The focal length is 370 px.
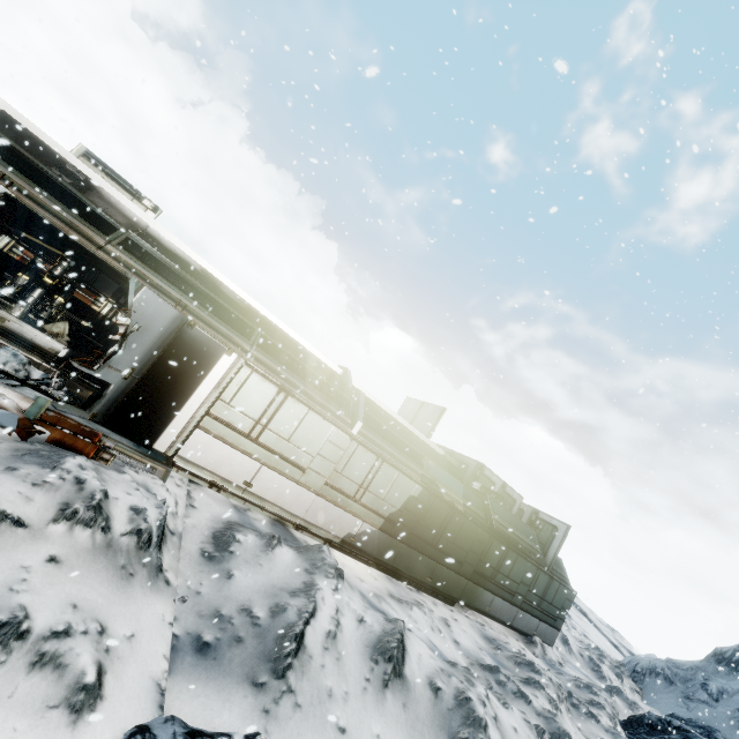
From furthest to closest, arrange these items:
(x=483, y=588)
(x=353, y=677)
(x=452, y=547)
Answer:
(x=483, y=588)
(x=452, y=547)
(x=353, y=677)

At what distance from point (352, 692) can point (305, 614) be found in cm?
127

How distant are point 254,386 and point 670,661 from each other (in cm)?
3810

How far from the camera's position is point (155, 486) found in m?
6.81

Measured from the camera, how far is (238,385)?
866 cm

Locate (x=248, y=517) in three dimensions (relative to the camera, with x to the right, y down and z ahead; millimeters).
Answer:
(-2768, 3404, 8477)

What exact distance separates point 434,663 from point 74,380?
11912 millimetres

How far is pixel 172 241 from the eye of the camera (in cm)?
1041

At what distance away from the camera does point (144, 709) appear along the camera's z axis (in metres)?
3.81

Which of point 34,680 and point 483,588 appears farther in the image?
point 483,588

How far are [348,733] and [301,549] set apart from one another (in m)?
3.23

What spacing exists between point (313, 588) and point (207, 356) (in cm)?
531

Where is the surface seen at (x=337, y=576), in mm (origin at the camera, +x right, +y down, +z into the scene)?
(-641, 4183, 7457)

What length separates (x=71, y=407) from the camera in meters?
6.97

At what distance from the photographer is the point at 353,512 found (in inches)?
416

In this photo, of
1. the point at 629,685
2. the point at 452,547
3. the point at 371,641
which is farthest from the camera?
the point at 629,685

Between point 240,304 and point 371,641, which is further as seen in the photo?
point 240,304

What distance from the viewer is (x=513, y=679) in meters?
9.88

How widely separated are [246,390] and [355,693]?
6.05 meters

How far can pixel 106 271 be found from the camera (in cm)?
1323

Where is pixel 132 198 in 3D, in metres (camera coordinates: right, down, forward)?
(-7.72, -5.58, 12.02)

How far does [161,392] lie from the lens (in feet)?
26.3

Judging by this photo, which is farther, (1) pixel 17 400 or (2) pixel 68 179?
(2) pixel 68 179
